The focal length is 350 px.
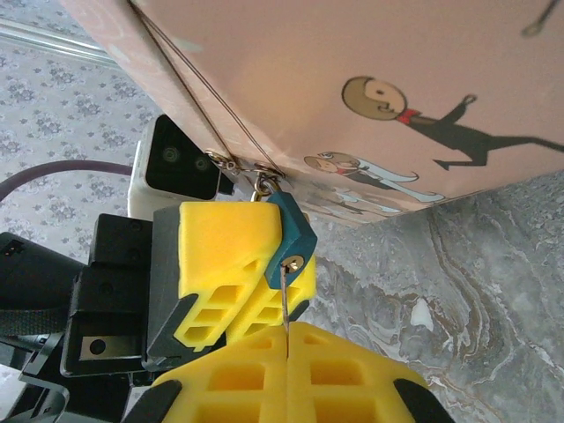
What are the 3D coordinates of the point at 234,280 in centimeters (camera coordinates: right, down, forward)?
(-1.5, 2.2, 10.8)

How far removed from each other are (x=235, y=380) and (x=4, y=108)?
0.878 metres

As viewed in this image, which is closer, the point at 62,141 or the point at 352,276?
the point at 352,276

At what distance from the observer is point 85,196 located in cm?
71.8

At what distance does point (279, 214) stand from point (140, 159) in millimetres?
100

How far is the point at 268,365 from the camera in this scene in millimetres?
70

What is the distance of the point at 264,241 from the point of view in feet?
0.346

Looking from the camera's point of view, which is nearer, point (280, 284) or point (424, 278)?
point (280, 284)

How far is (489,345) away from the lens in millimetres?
159

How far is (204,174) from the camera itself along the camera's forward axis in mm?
178

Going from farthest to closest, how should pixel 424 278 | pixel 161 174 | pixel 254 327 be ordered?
1. pixel 424 278
2. pixel 161 174
3. pixel 254 327

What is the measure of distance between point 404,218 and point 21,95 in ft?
2.706

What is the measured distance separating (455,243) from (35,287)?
23.1 centimetres

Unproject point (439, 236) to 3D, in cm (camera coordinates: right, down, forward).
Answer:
(9.3, 1.5, 20.5)

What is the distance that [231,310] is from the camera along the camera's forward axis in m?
0.119

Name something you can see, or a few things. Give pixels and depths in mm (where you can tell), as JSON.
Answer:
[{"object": "brass keyhole", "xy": [293, 262], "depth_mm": 109}, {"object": "cartoon couple", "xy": [423, 132]}, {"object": "padlock", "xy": [298, 231], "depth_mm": 103}, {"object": "key", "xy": [284, 295]}]

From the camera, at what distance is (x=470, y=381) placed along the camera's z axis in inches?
6.51

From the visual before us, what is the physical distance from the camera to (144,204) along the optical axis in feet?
0.554
